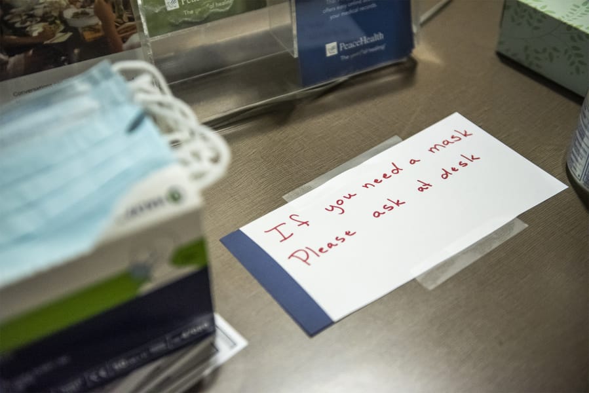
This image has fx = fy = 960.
Question: Is the spot at (184,327) set back farther from the camera than the handwritten sign at pixel (389,221)?
Answer: no

Question: Need depth of the spot at (134,229) from the camera. (Unit: cm)
Answer: 39.5

Question: distance camera the spot at (38,173)
(Unit: cm)
Answer: 40.9

Question: If I'm looking through this camera, how far away is the spot at (428,232) in cm?
Answer: 52.0

Question: Estimate, in the real 3D scene, the distance from the handwritten sign at pixel (389,221) to the spot at (38,173). (Unit: cm)
Answer: 20.1

